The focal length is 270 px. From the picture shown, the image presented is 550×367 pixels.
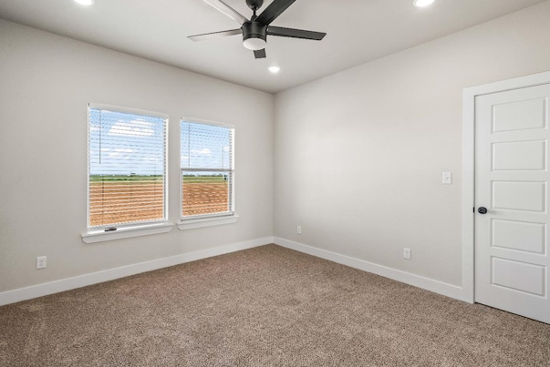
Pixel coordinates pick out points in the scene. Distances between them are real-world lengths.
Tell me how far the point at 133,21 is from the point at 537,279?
4517 millimetres

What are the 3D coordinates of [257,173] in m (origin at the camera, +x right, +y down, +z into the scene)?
(-0.31, -0.18, 4.94)

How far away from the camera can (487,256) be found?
8.86 ft

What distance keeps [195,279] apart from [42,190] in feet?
6.31

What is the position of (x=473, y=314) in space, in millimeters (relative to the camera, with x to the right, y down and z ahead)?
(1868, 1234, 2526)

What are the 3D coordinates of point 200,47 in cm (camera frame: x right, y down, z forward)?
(-89, -162, 326)

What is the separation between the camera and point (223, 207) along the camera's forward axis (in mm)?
4547

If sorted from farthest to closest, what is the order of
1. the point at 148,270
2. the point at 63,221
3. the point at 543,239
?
the point at 148,270
the point at 63,221
the point at 543,239

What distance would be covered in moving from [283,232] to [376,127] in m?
2.46

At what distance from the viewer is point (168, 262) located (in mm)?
3875

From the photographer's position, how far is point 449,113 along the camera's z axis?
2.93 metres

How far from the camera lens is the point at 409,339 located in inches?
84.3

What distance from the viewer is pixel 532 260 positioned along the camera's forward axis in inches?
96.2

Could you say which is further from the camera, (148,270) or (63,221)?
(148,270)

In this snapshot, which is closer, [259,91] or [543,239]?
[543,239]

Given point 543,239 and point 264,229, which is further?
point 264,229

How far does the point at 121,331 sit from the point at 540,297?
12.0 ft

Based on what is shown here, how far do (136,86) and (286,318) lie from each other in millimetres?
3313

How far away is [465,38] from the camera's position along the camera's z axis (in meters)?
2.80

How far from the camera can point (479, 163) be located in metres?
2.73

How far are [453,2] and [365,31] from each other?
2.59ft

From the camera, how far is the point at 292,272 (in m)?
3.63

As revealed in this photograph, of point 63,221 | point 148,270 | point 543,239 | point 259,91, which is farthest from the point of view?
point 259,91
